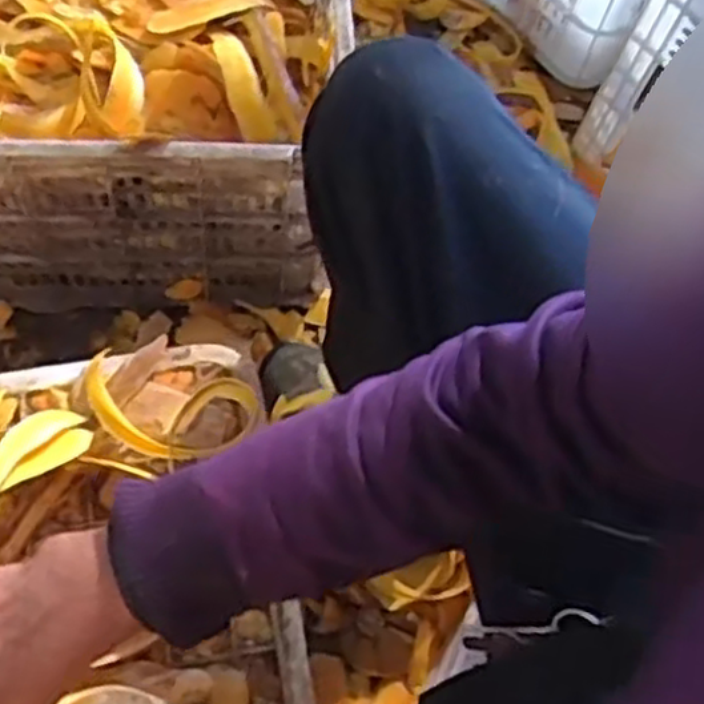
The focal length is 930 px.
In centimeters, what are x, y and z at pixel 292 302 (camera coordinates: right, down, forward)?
(-6.7, -5.6, 103.3)

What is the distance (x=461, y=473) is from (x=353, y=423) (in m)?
0.051

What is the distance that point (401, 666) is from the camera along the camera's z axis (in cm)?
88.2

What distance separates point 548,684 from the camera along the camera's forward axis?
492 millimetres

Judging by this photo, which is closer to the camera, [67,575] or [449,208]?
[67,575]

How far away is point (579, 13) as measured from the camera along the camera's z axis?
113.6 centimetres

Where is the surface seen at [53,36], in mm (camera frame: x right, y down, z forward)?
(-284, -300, 857)

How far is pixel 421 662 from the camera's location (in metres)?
0.880

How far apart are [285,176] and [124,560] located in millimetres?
475

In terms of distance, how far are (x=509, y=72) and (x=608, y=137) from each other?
7.63 inches

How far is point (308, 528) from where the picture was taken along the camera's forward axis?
41.7 centimetres

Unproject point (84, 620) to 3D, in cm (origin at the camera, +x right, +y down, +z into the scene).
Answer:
(-12.2, 12.2, 43.5)

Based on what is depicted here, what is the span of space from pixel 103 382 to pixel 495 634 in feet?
1.036

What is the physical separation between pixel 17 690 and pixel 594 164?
0.910 m

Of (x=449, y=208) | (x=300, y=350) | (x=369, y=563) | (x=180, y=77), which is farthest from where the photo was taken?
(x=300, y=350)

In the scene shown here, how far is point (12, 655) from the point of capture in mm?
431

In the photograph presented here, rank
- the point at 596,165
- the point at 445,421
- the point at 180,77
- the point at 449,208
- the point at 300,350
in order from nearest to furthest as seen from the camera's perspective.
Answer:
the point at 445,421 → the point at 449,208 → the point at 180,77 → the point at 300,350 → the point at 596,165

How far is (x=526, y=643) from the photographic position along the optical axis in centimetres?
51.3

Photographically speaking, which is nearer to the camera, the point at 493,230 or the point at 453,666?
the point at 493,230

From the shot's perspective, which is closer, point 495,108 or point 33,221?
point 495,108

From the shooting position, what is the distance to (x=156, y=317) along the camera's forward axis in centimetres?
102.3

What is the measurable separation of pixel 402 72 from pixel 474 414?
0.757 ft

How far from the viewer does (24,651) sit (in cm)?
43.1
